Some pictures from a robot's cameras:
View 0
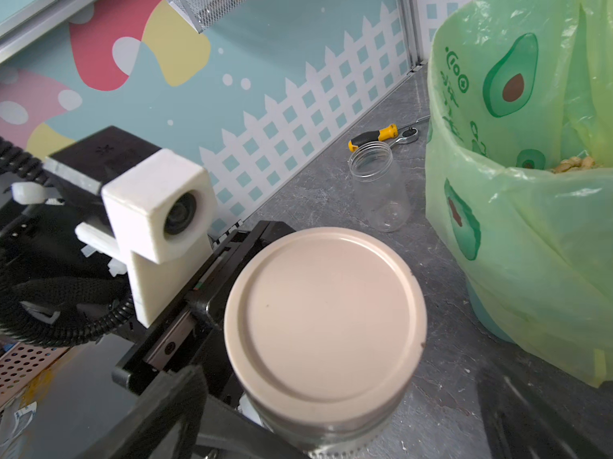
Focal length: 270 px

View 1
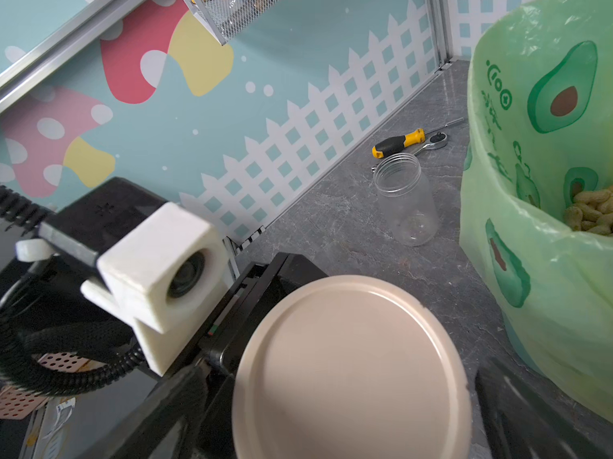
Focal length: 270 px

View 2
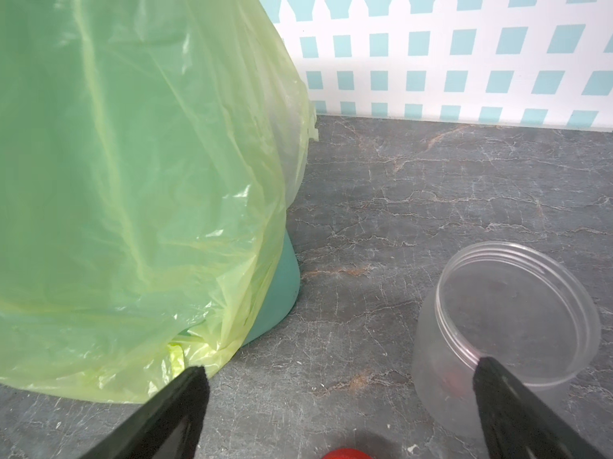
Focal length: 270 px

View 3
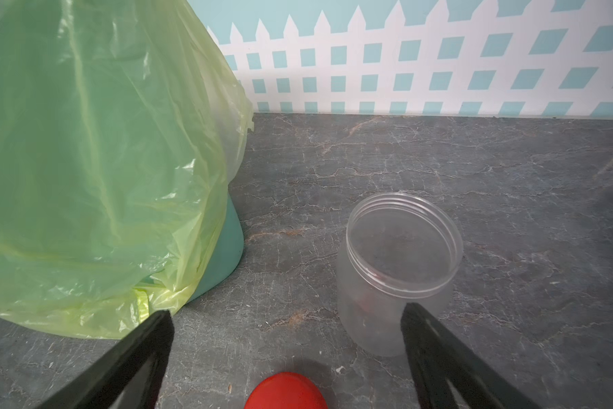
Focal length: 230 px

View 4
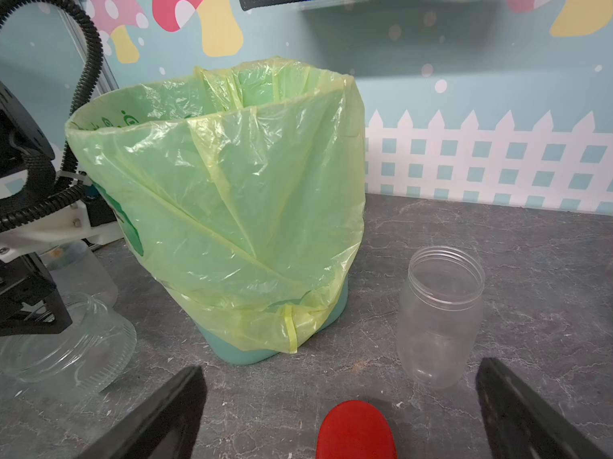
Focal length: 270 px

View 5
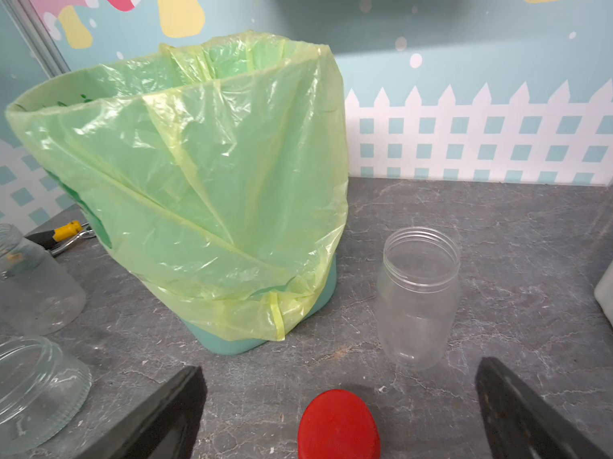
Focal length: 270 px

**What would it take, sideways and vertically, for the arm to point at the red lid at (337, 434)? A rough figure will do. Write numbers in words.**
Zero centimetres right; fifteen centimetres down

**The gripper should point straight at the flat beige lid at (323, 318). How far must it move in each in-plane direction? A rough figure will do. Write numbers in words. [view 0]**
One centimetre left; one centimetre up

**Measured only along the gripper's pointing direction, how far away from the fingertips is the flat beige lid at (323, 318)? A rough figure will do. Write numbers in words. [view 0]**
Two centimetres

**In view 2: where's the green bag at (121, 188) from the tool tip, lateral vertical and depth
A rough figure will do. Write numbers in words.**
Eight centimetres left; six centimetres up; four centimetres forward

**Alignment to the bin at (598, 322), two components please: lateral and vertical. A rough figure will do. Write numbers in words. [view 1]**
Twelve centimetres right; zero centimetres up

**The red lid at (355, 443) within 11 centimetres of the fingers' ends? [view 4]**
Nope

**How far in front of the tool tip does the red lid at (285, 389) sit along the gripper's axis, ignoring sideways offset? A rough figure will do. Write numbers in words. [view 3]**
Three centimetres

